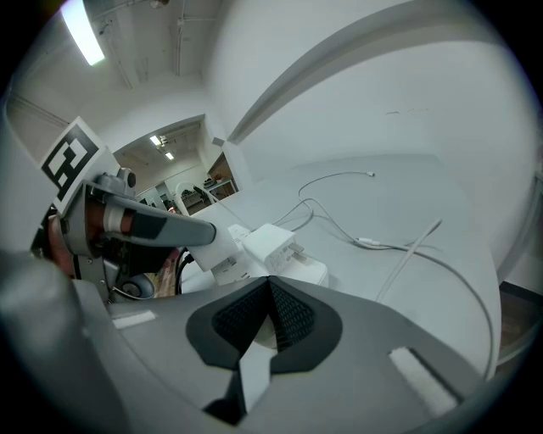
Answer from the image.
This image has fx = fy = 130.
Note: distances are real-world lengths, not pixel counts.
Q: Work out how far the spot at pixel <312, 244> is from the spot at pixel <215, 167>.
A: Roughly 512.3 cm
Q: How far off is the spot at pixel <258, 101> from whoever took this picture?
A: Roughly 101.8 cm
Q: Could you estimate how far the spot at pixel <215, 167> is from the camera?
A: Roughly 441.5 cm
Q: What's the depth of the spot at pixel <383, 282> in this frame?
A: Roughly 9.3 cm
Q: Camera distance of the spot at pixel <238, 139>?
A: Roughly 209.1 cm
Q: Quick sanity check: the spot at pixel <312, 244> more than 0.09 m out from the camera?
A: Yes
